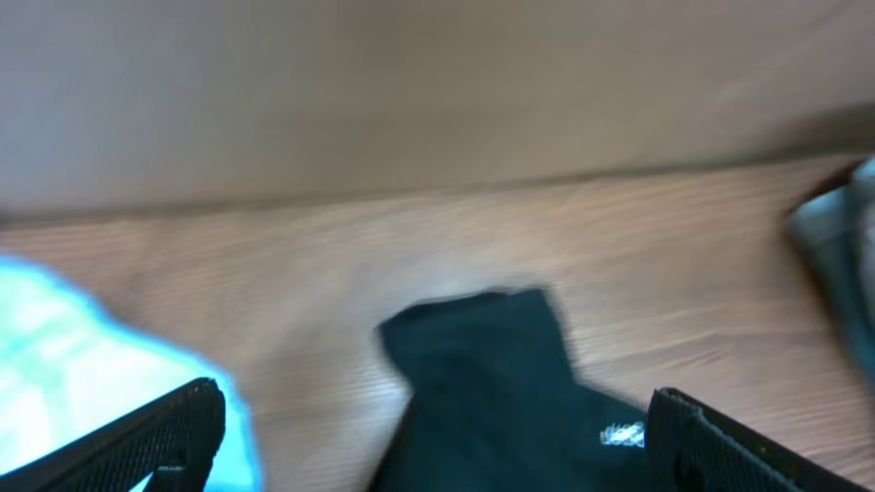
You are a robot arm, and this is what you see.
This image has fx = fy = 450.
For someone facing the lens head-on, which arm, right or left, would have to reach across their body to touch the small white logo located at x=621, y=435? right
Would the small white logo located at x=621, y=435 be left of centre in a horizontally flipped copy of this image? yes
